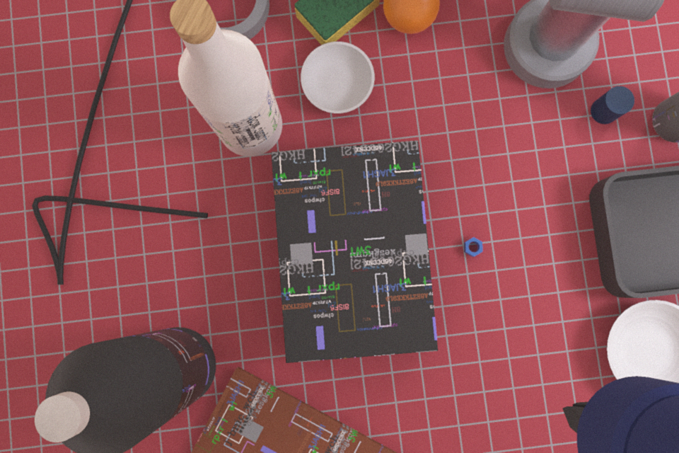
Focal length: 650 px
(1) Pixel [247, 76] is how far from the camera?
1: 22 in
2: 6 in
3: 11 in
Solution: 1
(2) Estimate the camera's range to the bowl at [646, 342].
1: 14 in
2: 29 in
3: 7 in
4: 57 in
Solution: 2
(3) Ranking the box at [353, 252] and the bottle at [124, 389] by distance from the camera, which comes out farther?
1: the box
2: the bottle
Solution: 1
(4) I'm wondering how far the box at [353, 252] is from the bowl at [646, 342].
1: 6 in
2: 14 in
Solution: 2
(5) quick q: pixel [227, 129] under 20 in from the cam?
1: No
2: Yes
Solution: 1
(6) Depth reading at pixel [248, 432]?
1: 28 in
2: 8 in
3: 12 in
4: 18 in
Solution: 1
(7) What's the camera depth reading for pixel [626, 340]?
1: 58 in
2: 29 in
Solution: 2
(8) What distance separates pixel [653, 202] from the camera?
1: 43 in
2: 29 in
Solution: 2
